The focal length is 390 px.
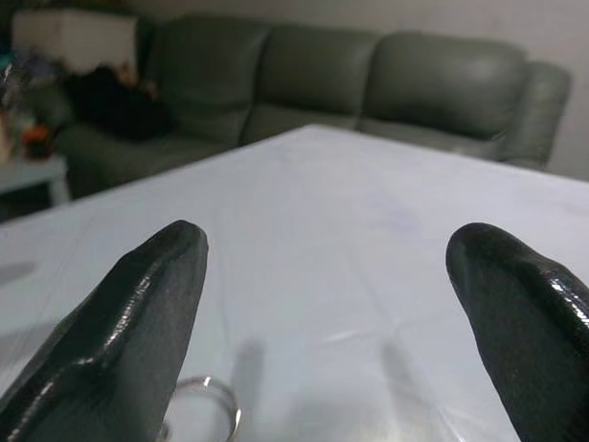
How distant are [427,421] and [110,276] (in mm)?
185

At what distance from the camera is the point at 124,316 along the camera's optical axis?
0.200 feet

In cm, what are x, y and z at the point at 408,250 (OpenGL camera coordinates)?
(10.4, -2.7, -35.7)

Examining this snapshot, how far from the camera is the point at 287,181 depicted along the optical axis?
0.489 meters

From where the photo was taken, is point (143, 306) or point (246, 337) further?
point (246, 337)

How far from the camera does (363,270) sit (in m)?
0.318

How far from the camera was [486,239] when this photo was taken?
3.45 inches

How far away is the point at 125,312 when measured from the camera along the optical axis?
0.203ft

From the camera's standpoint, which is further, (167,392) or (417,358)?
(417,358)

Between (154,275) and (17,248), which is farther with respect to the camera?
(17,248)

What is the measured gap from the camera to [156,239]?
82mm

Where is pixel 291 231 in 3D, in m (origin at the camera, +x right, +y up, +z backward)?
(-0.003, -0.010, -0.366)

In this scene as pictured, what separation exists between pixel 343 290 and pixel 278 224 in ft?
0.370

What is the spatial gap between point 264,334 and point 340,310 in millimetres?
58

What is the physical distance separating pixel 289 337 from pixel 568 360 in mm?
190

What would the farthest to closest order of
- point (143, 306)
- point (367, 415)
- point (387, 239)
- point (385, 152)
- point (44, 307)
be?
point (385, 152), point (387, 239), point (44, 307), point (367, 415), point (143, 306)

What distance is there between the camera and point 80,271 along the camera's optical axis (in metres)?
0.277

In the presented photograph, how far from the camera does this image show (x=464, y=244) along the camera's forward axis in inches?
3.63

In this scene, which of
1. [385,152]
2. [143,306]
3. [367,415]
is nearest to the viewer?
[143,306]

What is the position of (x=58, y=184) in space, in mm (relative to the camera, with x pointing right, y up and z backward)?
(-726, 112, -1204)

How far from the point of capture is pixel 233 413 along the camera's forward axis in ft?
0.617

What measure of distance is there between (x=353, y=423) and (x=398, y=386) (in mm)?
37

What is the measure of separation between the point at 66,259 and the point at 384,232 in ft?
0.907
